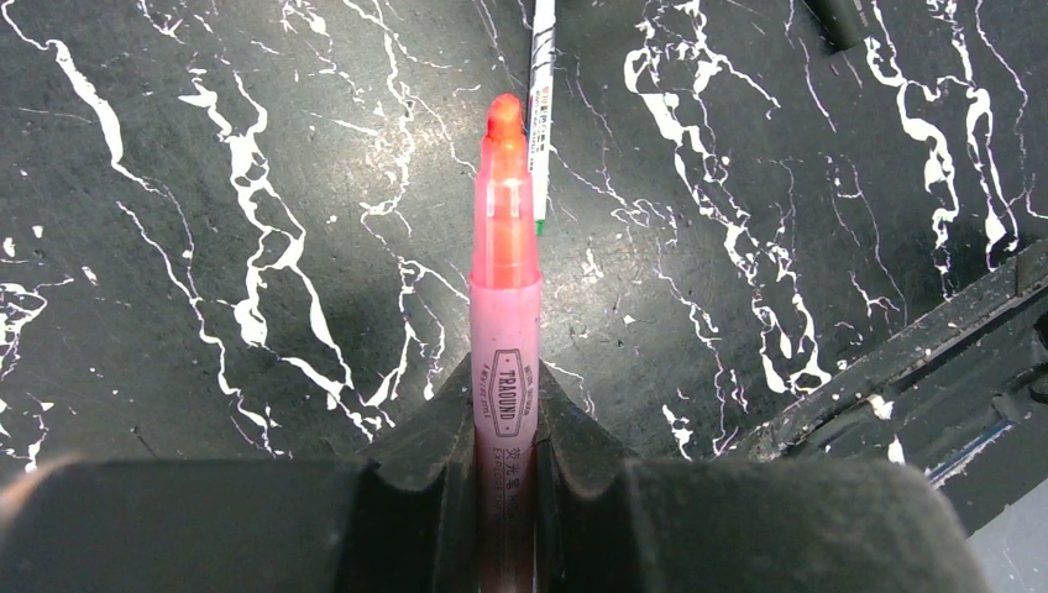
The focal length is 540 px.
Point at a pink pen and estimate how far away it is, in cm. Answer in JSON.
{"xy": [503, 277], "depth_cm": 7.9}
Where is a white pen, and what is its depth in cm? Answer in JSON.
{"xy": [540, 95], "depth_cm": 24.4}
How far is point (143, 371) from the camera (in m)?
0.224
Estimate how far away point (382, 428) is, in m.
0.251
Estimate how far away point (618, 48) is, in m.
0.259
